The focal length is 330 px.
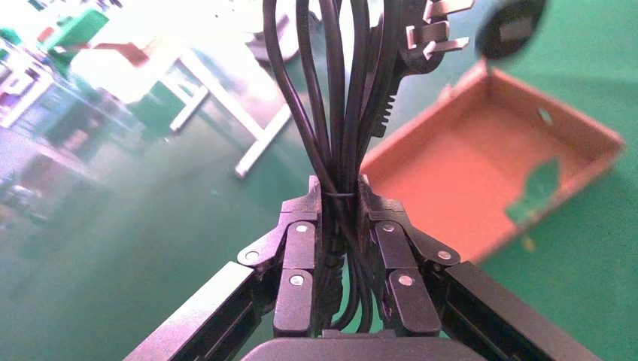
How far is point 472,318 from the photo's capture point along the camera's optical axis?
0.09 metres

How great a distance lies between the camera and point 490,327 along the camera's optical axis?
85 mm

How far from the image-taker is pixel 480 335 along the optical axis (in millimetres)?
89

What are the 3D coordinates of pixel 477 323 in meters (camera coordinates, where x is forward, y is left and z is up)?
(0.090, -0.043, -0.038)

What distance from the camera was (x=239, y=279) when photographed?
0.10 m

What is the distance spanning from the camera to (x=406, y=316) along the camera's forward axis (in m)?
0.08

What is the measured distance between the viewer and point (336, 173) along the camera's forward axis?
14.6 cm

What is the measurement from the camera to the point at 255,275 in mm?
100

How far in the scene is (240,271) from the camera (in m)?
0.10

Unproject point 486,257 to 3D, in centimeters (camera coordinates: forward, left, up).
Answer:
(37.5, -19.2, -8.4)

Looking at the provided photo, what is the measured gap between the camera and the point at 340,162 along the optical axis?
0.14m
